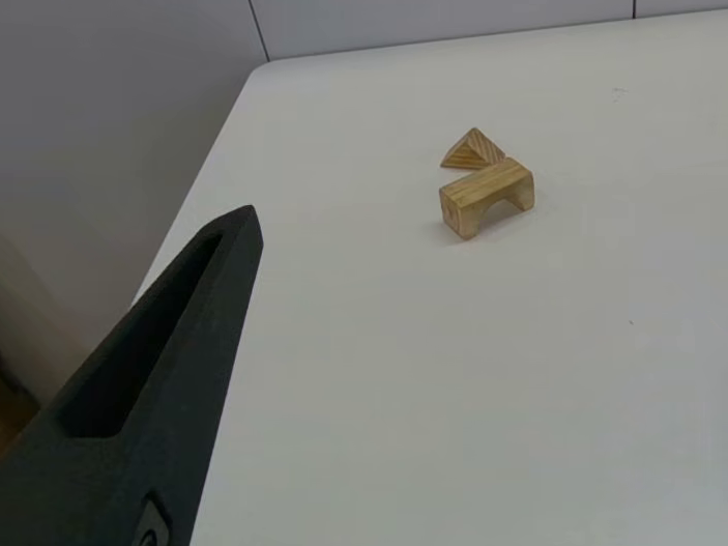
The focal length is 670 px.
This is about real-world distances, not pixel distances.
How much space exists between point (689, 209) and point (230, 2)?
52.1 centimetres

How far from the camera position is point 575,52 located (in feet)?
2.075

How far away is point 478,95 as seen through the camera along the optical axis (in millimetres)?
603

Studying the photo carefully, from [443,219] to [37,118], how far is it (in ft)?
1.935

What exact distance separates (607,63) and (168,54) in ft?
1.558

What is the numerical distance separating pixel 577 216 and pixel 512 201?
4.7cm

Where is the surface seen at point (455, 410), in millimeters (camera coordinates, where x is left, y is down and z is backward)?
(-49, 72, -351)

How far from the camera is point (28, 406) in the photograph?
131.7 cm

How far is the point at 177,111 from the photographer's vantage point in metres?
0.819

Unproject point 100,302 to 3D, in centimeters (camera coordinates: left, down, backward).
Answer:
(38.0, 4.2, -106.0)

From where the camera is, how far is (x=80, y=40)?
77.2 cm

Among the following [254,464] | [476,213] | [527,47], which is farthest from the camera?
[527,47]

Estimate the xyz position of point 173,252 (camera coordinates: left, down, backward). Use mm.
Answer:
(134, -15, -509)

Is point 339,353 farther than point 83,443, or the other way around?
point 339,353

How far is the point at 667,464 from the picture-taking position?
0.983ft

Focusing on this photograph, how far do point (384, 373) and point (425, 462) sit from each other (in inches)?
2.52

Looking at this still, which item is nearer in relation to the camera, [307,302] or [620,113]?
[307,302]

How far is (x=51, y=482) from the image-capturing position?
0.248 feet

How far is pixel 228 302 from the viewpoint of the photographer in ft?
0.367

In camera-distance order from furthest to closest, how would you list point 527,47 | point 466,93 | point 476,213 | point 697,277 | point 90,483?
point 527,47, point 466,93, point 476,213, point 697,277, point 90,483

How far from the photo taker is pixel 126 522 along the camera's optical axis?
7.5 centimetres

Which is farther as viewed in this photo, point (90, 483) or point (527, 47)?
point (527, 47)

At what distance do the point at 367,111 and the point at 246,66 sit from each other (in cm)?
21.5
